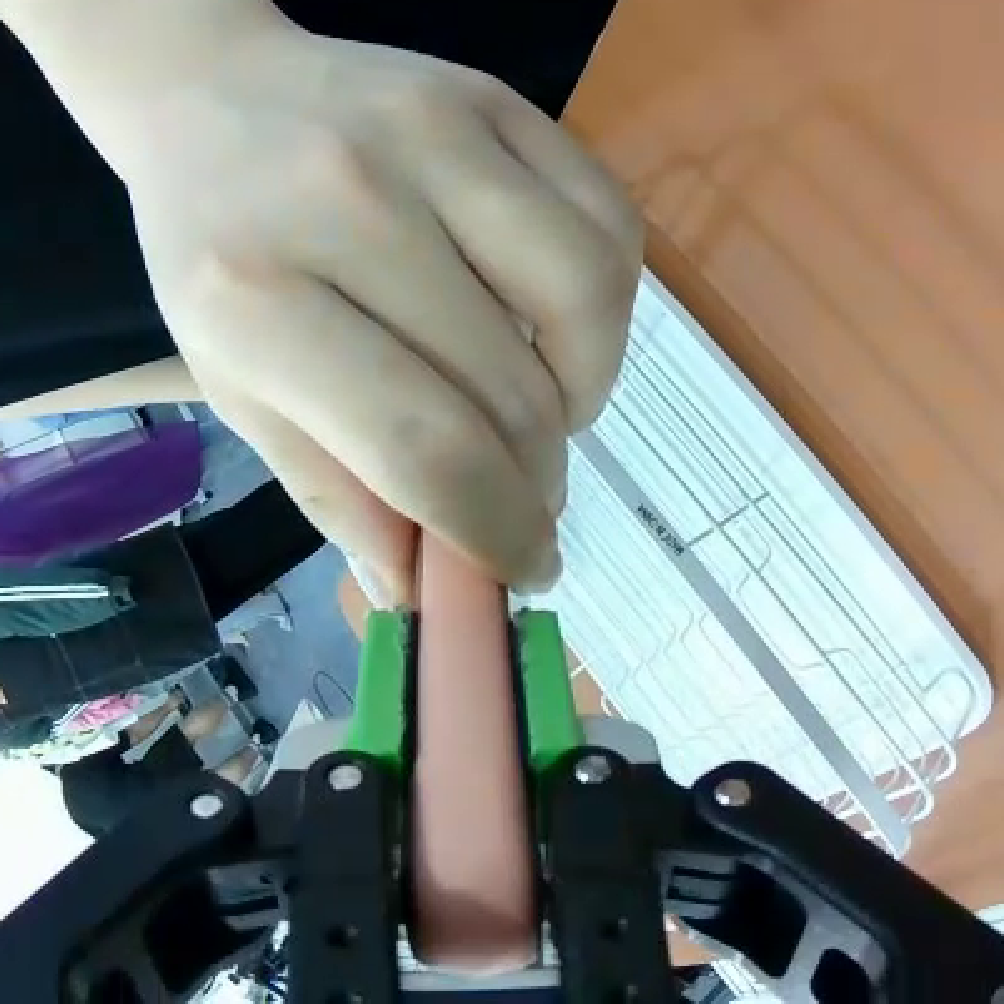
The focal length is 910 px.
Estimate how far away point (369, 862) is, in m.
0.089
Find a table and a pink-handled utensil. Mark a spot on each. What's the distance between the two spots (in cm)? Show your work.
Table: pixel (950, 179), depth ≈ 38.6 cm
Pink-handled utensil: pixel (466, 829), depth ≈ 10.3 cm
Difference across the image ≈ 27.5 cm
Depth difference = 38.6 - 10.3 = 28.3 cm
Distance = √(difference across the image² + depth difference²) = √(27.5² + 28.3²) = 39.5 cm
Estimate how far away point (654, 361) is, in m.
0.553
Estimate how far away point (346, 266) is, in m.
0.178
